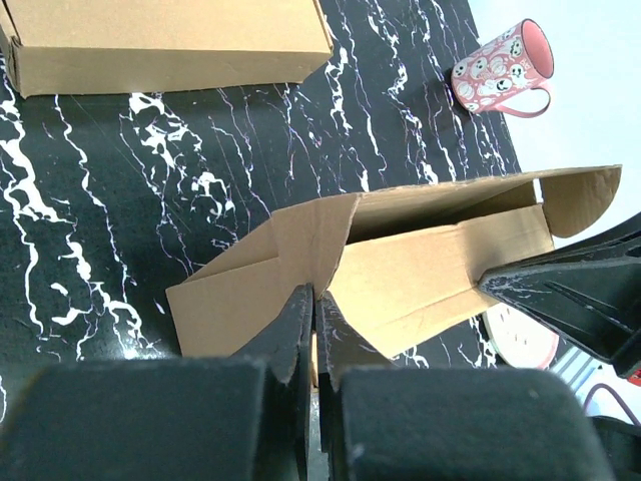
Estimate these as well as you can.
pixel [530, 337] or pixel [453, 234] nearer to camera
pixel [453, 234]
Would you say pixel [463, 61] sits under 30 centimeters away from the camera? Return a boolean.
false
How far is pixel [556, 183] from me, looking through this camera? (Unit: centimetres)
29.2
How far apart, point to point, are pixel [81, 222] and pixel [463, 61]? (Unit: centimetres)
56.6
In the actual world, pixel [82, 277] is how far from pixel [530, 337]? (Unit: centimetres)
59.8
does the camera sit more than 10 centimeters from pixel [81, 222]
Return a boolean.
true
